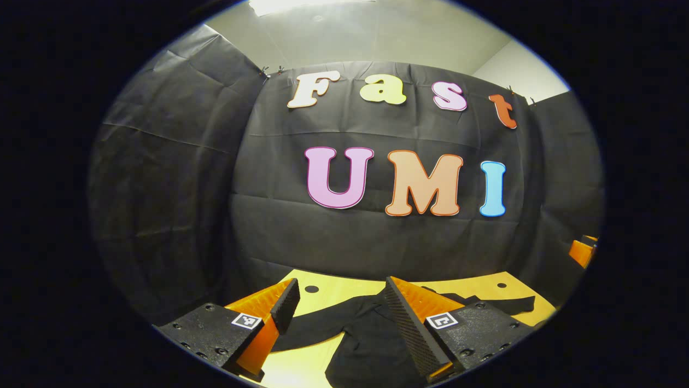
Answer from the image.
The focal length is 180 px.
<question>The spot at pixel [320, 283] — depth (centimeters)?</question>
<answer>It's 56.8 centimeters away.</answer>
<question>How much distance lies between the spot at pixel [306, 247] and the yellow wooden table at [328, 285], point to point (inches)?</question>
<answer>It's about 8.8 inches.</answer>
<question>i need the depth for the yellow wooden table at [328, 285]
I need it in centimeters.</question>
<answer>56.2 centimeters or so.</answer>
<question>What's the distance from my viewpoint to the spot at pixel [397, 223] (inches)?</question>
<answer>Somewhere near 26.8 inches.</answer>
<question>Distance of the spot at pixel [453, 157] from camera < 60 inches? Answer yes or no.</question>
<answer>Yes</answer>
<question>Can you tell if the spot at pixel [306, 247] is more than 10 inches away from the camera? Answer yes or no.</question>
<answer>Yes</answer>
